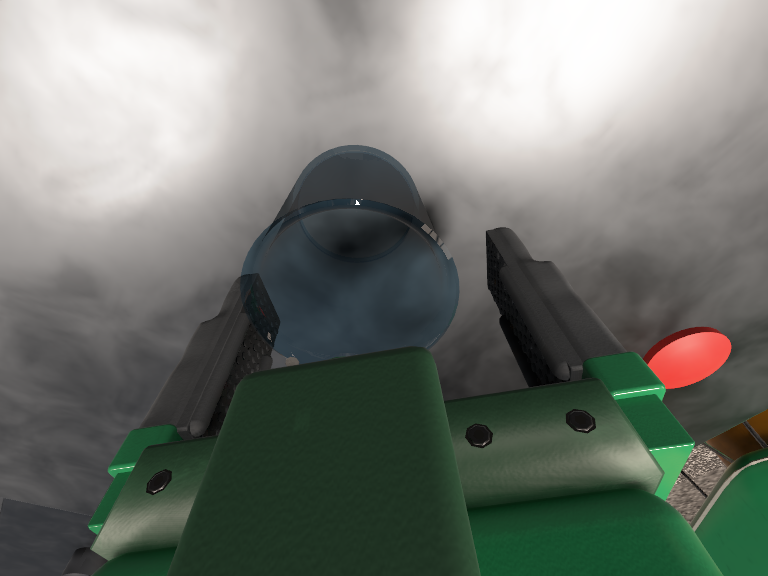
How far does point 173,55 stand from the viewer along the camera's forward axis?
14.7 cm

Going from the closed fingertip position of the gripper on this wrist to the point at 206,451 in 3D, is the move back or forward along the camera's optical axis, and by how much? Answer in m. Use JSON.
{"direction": "back", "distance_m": 0.085}

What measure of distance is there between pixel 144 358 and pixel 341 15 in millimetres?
230

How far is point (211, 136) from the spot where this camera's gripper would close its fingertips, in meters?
0.10

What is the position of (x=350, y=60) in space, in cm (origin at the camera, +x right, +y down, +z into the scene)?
(-1.4, -9.4, 15.1)

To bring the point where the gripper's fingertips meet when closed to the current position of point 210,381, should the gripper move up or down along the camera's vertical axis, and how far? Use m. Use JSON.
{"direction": "down", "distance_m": 0.031}

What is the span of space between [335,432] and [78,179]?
0.660ft

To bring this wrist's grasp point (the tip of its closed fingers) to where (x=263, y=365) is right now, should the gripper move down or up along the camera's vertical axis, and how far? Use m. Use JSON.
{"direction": "down", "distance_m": 0.034}

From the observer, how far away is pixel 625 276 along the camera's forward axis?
0.22m

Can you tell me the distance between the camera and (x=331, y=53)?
0.15 meters

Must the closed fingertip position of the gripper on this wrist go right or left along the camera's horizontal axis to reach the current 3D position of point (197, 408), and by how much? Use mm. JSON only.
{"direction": "left", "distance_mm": 46}

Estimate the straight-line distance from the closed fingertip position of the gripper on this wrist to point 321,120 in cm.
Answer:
7.5

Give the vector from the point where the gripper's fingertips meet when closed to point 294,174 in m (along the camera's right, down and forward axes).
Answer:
(-0.040, -0.051, 0.018)

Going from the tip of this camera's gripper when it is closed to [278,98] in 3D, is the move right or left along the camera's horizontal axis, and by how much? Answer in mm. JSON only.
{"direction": "left", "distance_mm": 42}

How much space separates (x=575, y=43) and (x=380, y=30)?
8.1 centimetres

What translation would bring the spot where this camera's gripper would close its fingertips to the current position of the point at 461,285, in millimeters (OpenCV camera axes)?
(50, 2, 60)

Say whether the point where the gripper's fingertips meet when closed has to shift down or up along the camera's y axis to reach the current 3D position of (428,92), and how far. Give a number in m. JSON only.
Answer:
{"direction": "up", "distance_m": 0.081}

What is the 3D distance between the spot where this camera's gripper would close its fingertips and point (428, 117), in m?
0.08

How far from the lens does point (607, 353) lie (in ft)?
0.28

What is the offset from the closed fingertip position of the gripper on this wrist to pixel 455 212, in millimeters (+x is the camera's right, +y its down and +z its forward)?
(41, -36, 33)
